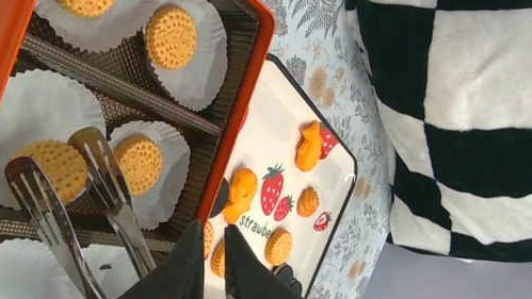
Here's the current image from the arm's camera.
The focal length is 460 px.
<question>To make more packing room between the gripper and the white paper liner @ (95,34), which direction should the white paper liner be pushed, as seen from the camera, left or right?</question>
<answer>Left</answer>
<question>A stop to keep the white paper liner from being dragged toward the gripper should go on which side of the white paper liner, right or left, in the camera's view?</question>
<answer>Right</answer>
